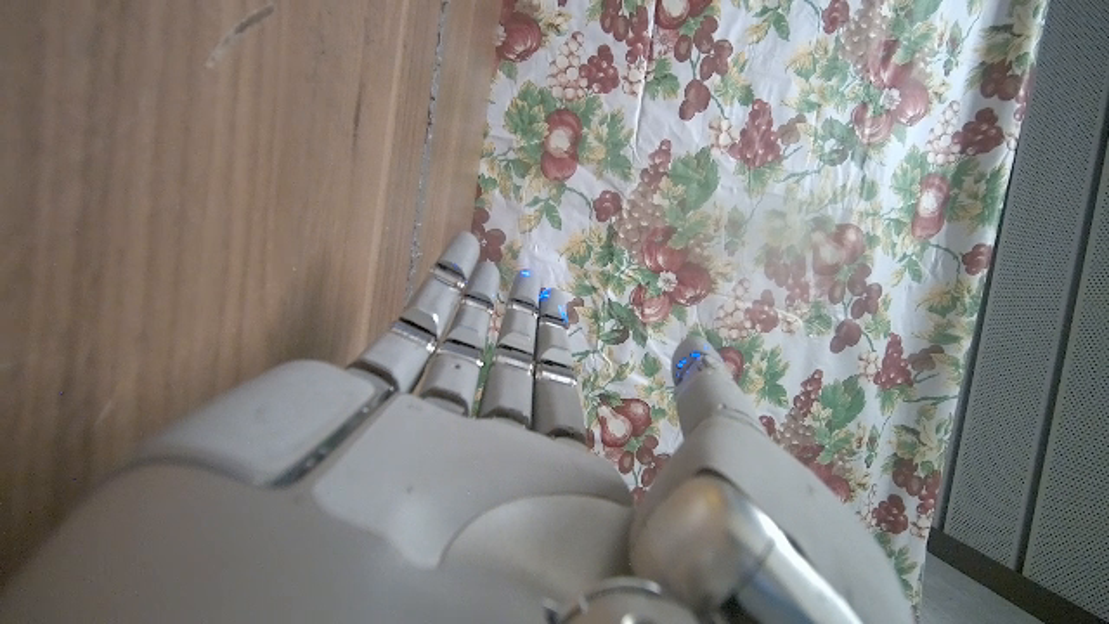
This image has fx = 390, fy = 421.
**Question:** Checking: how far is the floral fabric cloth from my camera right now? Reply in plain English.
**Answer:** 596 mm or so.

